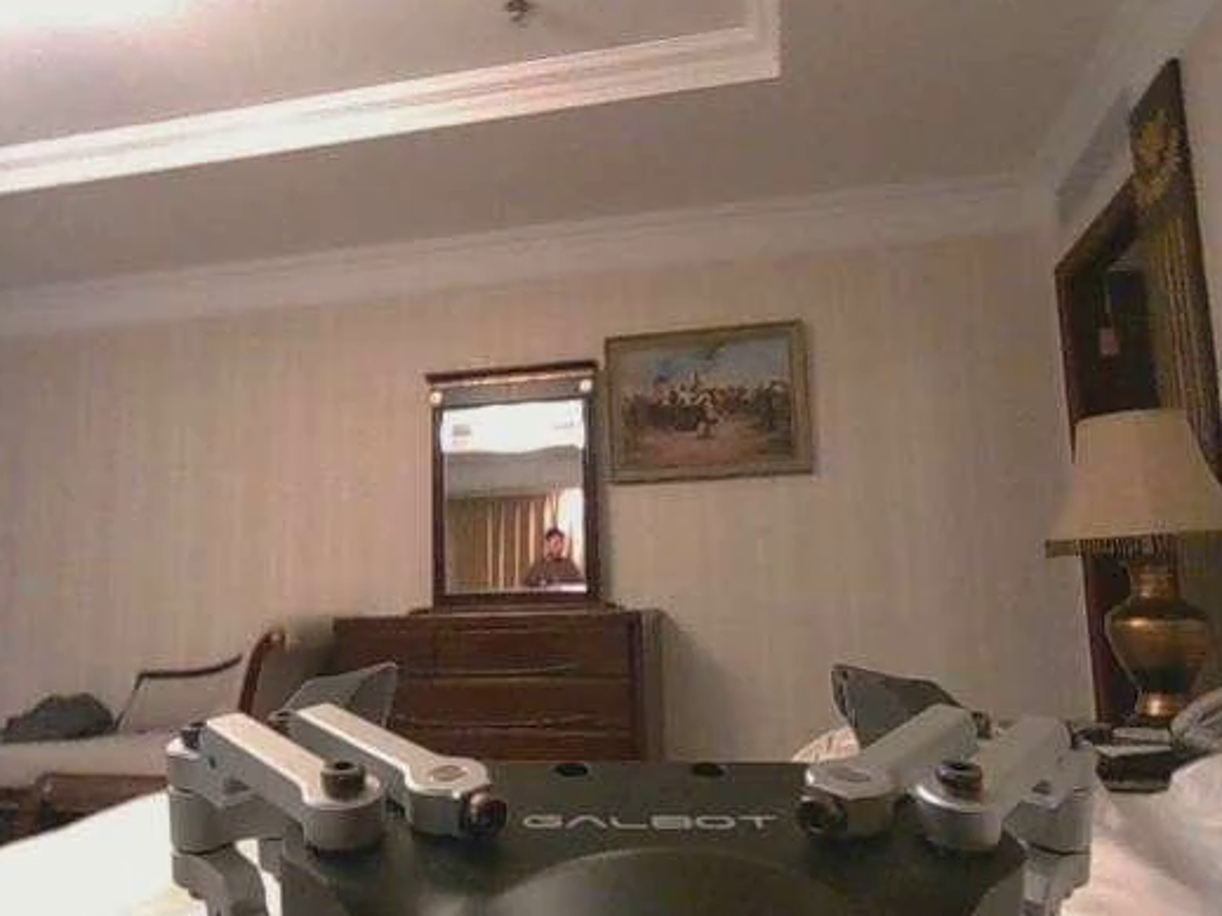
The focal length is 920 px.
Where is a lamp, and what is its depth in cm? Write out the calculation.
Pixel: (1145, 488)
Edges: (1088, 418), (1206, 654)
Size in pixels = sqrt((1206 - 1088)^2 + (654 - 418)^2) = 264 px
Real size ≈ 56.7 cm
Depth = focal length * real size / size in pixels = 920 * 56.7 / 264 = 197.6 cm
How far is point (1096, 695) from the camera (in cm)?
309.9
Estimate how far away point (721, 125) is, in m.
3.025
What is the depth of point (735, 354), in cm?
356.8
